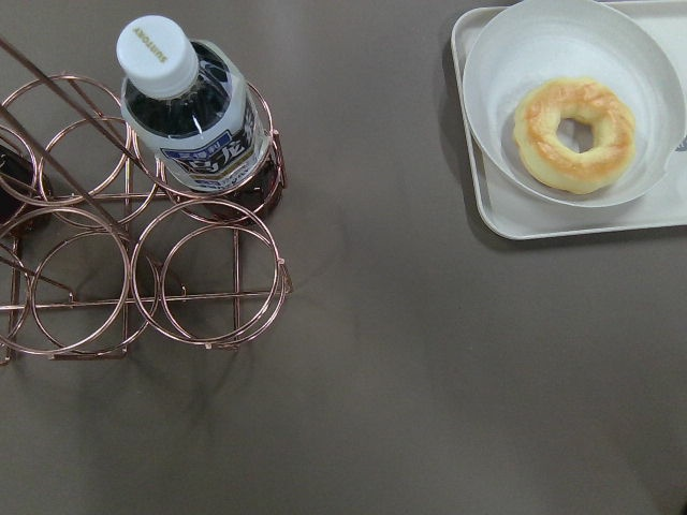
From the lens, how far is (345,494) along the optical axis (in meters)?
0.375

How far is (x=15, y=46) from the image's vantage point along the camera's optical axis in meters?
0.438

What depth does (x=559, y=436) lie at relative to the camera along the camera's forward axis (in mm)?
393

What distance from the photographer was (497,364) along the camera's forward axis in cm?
40.2

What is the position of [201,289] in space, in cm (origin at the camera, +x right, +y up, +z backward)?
(-11.5, -2.3, -40.2)

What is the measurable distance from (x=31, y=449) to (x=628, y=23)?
607 millimetres

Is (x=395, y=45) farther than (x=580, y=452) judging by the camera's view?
Yes

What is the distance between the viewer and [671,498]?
1.271 feet

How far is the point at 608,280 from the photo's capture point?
1.385ft

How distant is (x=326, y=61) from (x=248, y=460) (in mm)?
344

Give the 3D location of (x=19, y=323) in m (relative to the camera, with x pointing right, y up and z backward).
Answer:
(-0.248, -0.048, -0.381)

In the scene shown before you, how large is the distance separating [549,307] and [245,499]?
0.284 meters

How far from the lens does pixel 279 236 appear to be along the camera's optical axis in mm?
415

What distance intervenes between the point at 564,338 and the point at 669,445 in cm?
11.6

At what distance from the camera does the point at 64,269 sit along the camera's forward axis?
0.400 m

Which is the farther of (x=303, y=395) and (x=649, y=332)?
(x=649, y=332)

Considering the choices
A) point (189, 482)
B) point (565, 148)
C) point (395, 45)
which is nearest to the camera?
point (189, 482)

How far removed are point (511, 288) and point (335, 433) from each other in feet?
0.610

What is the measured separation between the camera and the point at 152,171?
421mm

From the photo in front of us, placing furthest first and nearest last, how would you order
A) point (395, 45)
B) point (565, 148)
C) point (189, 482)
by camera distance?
point (395, 45) > point (565, 148) > point (189, 482)

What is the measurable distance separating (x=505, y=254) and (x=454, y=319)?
0.071 m

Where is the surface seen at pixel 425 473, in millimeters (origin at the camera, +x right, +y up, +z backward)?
(62, -163, -381)

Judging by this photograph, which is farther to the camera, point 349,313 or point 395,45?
point 395,45
